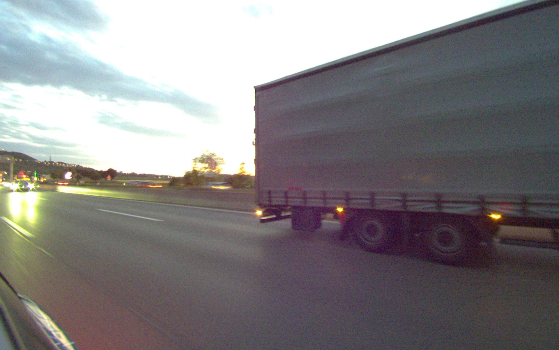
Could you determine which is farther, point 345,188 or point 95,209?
point 95,209

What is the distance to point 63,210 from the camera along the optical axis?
14309mm

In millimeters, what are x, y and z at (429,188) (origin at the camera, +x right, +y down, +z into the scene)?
(2672, 247, 5028)

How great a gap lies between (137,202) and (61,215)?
7119 mm

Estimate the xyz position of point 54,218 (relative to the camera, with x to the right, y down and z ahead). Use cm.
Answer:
(-858, 169, 1130)

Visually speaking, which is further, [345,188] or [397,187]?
[345,188]

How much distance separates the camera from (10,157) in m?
75.0

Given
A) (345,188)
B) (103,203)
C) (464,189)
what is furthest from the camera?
(103,203)

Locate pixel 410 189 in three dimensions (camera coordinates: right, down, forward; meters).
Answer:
(2.43, 0.26, 5.24)

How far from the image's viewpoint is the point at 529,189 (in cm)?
418

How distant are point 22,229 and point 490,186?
474 inches

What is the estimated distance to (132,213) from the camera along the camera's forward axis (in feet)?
42.6

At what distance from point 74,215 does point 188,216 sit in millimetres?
5305

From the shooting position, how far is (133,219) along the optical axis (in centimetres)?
1111

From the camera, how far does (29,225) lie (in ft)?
31.2

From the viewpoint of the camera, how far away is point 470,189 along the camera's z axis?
4.64 meters

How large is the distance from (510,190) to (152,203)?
17938 mm

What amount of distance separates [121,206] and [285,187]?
13.1 m

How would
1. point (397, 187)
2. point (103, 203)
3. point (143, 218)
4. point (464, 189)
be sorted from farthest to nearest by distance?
point (103, 203), point (143, 218), point (397, 187), point (464, 189)

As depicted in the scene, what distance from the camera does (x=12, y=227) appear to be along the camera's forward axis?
9223mm

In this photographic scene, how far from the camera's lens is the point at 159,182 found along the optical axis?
30833mm

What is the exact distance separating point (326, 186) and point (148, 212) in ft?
33.1
